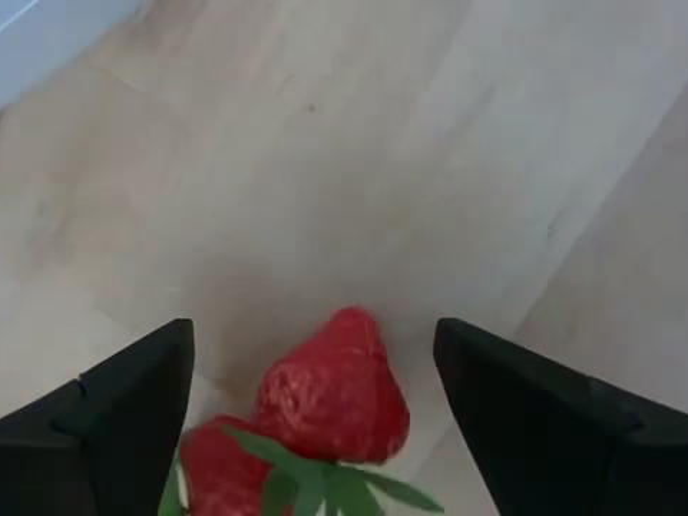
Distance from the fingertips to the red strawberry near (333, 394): 1.5 cm.
